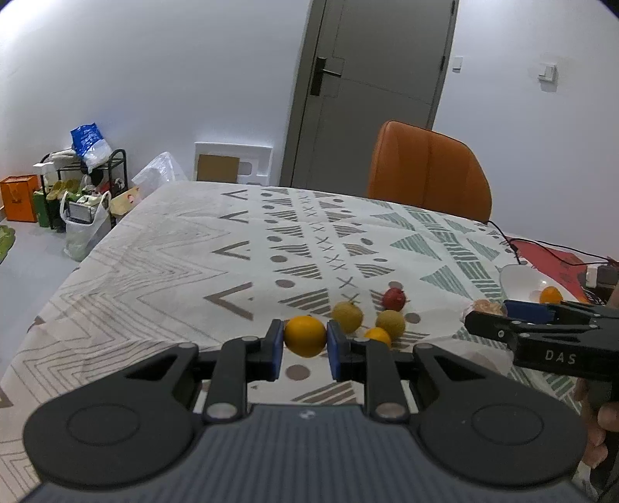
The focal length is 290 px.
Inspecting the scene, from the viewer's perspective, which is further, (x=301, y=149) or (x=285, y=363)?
(x=301, y=149)

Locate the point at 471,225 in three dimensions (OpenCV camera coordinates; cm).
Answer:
(35.9, -7.2, 55.3)

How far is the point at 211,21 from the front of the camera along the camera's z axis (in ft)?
3.658

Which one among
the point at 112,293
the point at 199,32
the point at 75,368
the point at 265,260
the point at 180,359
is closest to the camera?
the point at 180,359

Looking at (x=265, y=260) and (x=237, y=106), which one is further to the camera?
(x=237, y=106)

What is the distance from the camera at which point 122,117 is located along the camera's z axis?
1327mm

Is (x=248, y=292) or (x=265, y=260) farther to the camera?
(x=265, y=260)

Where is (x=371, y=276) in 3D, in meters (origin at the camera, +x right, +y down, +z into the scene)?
(0.072, 0.019, 0.313)

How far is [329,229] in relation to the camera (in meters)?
0.395

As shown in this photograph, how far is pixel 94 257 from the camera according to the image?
0.256m

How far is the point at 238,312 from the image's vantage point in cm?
23.8

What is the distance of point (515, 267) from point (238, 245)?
382 mm

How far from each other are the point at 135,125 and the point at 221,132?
559 millimetres

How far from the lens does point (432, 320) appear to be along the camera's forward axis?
274 mm

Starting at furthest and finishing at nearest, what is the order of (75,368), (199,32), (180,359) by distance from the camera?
(199,32)
(75,368)
(180,359)

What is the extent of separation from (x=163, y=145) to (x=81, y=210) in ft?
2.044

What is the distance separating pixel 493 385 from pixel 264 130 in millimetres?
1684

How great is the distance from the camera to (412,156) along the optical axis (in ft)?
2.464

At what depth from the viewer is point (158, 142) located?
1.462m

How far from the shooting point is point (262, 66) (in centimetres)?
131.9

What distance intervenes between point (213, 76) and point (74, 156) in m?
0.974

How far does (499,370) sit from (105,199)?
1699 millimetres

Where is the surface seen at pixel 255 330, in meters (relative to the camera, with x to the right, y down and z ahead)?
(-0.042, 0.059, 0.231)
